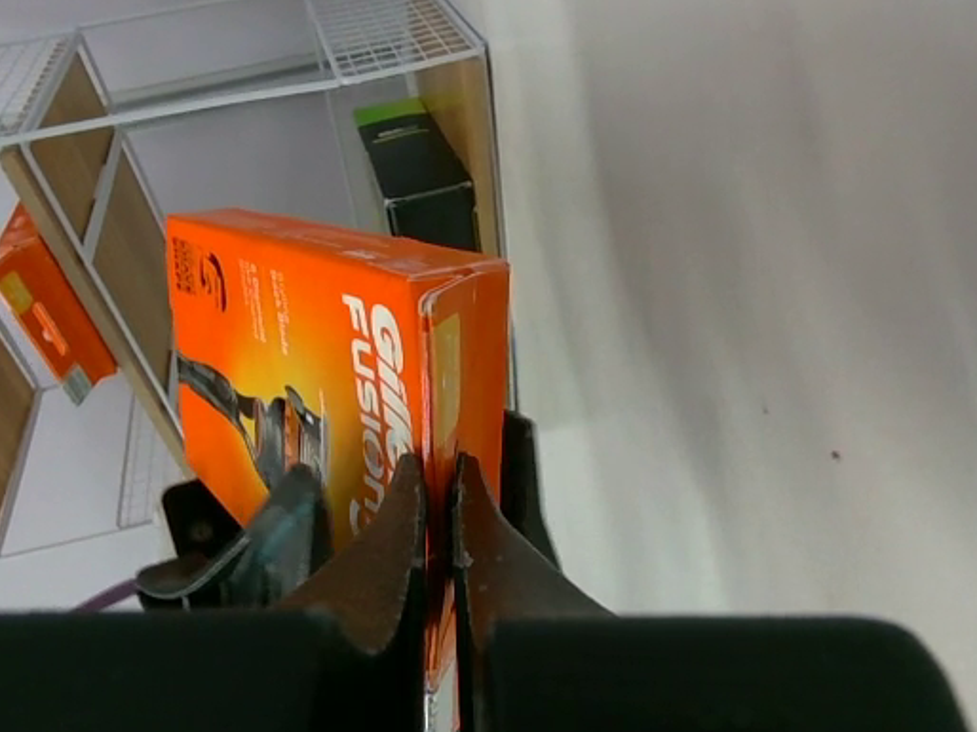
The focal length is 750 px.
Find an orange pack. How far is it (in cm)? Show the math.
Location: (40, 297)
Edges: (2, 235), (91, 385)
Apparent size = √((91 − 2)² + (385 − 235)²) = 174 px
True size ≈ 9.8 cm
Distance from the camera = focal length × true size ÷ apparent size = 750 × 9.8 ÷ 174 = 42.2 cm
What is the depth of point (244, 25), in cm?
68.3
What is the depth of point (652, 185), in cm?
23.8
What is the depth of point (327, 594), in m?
0.08
